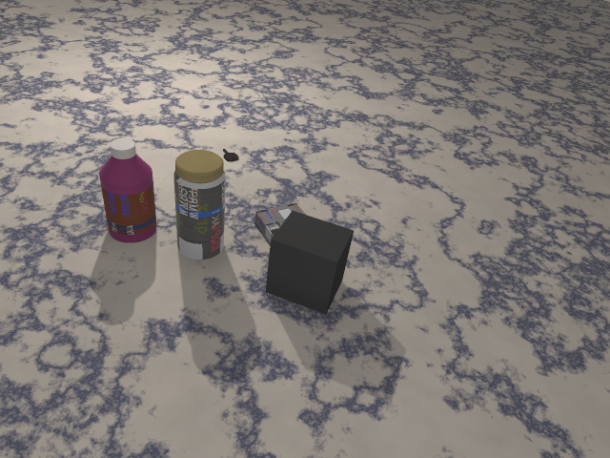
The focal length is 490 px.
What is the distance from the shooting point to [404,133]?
1047 millimetres

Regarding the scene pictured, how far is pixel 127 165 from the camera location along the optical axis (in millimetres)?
618

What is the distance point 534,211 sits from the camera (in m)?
0.866

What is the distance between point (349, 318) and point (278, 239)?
0.452 feet

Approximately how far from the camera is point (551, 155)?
105.1 centimetres

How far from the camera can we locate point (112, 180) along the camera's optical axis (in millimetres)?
617

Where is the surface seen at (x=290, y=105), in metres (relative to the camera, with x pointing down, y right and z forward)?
(-0.274, -0.033, 1.086)

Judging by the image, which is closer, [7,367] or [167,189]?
[7,367]

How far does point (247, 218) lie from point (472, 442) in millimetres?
428

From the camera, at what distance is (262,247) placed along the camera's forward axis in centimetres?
70.2

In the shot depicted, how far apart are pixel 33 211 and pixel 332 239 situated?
0.439m

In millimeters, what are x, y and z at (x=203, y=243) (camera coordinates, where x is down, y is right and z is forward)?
(19, -133, 642)

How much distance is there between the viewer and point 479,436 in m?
0.511

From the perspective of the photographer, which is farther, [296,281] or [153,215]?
[153,215]

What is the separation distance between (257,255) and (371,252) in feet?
0.551

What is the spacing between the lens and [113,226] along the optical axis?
0.662m

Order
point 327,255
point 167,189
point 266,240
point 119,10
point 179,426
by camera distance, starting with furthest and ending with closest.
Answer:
1. point 119,10
2. point 167,189
3. point 266,240
4. point 327,255
5. point 179,426

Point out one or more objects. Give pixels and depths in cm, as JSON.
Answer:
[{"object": "bottle", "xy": [128, 194], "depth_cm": 62.7}, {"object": "jar", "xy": [199, 203], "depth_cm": 60.1}, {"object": "box", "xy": [308, 260], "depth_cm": 57.6}]
